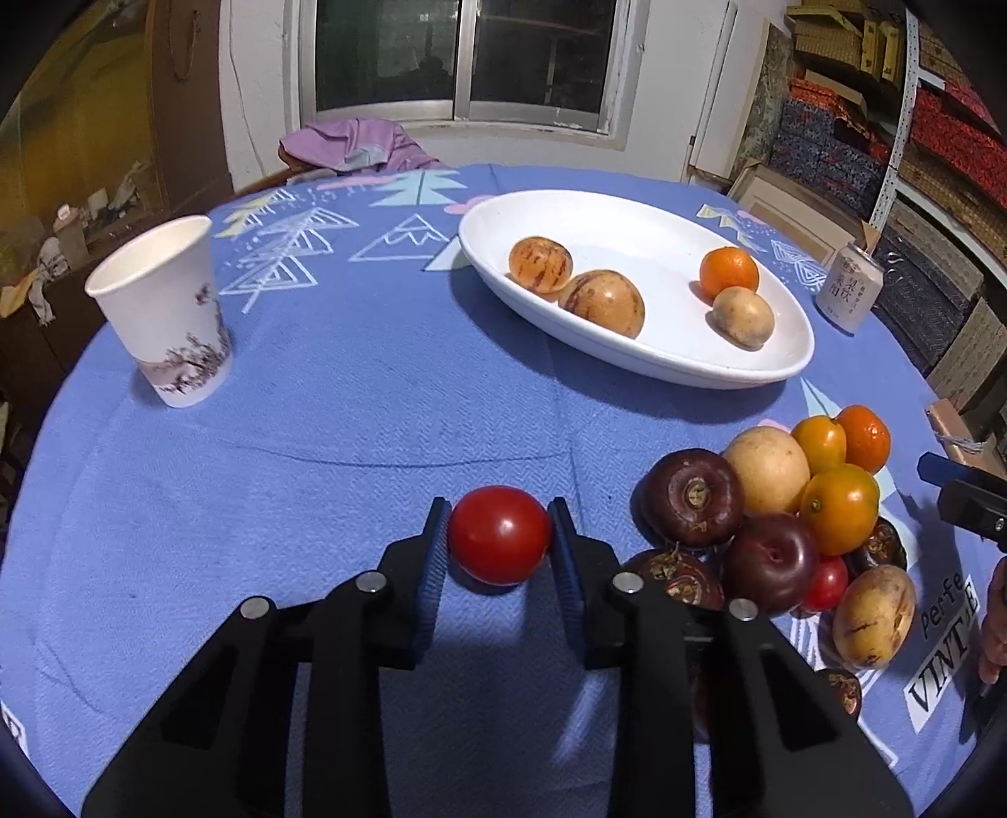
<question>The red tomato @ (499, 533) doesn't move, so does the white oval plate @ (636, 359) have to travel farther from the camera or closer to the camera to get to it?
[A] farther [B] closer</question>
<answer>[B]</answer>
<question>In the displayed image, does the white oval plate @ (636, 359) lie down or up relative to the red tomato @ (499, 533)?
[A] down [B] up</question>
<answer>[B]</answer>
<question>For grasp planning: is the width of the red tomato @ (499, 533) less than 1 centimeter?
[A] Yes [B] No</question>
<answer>[B]</answer>
